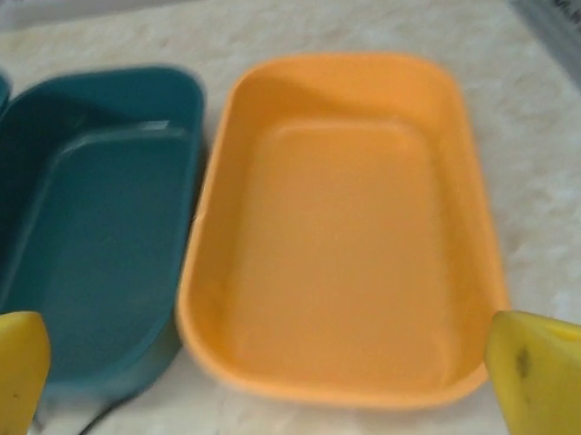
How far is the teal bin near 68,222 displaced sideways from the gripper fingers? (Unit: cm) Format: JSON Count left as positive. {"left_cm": 15.2}
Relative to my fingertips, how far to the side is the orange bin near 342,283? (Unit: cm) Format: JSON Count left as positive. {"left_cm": -5.0}
